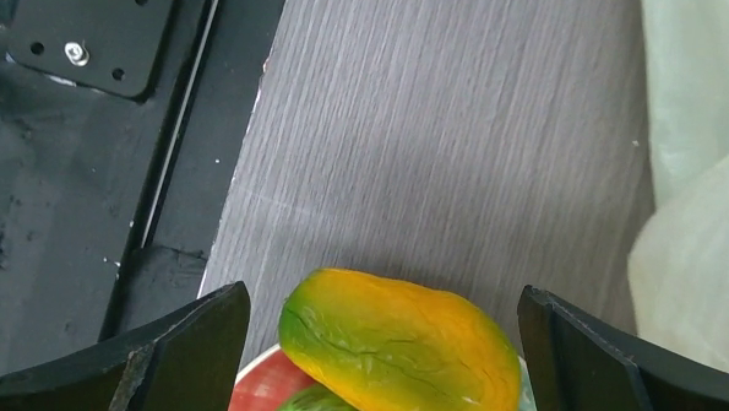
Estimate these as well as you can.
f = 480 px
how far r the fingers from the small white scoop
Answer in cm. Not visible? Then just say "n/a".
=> n/a
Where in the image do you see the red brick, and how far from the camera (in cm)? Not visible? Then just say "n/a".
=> n/a
